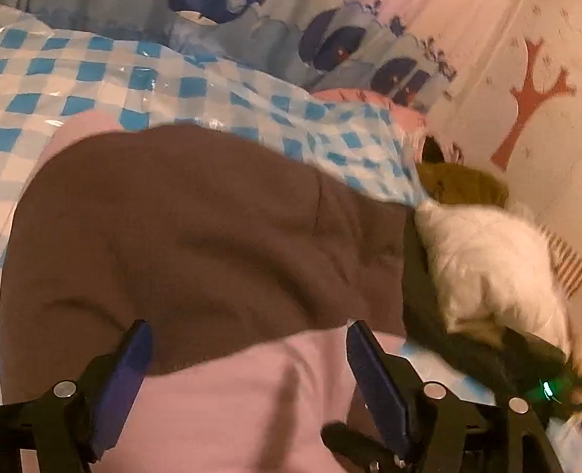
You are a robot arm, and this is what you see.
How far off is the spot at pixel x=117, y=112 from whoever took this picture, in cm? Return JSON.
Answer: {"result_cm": 47.3}
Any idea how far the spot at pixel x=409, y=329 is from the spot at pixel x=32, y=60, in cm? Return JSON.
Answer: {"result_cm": 80.3}
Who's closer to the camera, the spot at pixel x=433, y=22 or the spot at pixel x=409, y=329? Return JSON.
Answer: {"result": "spot at pixel x=409, y=329"}
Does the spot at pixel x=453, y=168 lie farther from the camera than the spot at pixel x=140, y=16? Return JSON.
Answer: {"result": true}
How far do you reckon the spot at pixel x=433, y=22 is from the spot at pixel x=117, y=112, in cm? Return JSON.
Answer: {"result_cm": 115.1}
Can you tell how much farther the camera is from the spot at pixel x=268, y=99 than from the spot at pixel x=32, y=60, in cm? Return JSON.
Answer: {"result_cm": 37.0}
